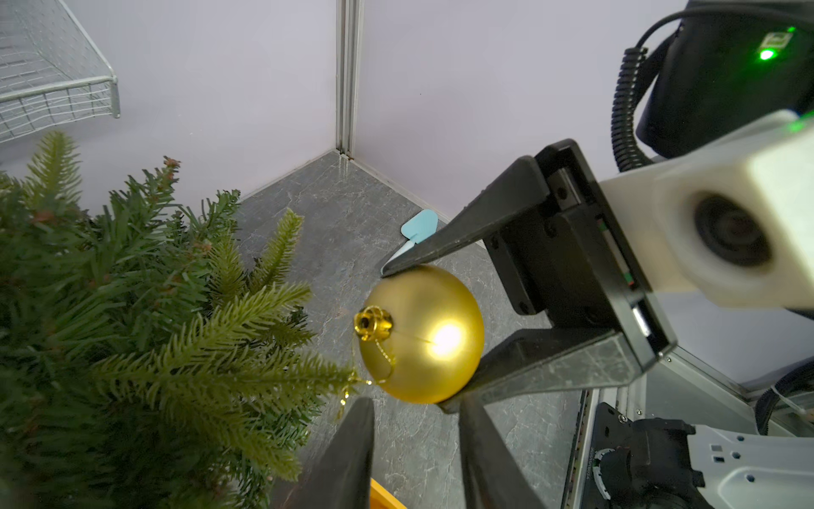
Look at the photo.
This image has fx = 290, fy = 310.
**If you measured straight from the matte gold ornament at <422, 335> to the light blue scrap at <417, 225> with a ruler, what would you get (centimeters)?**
My estimate is 51 centimeters.

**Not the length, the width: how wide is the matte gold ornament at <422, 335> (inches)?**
Somewhere near 2 inches.

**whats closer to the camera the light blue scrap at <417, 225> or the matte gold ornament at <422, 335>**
It's the matte gold ornament.

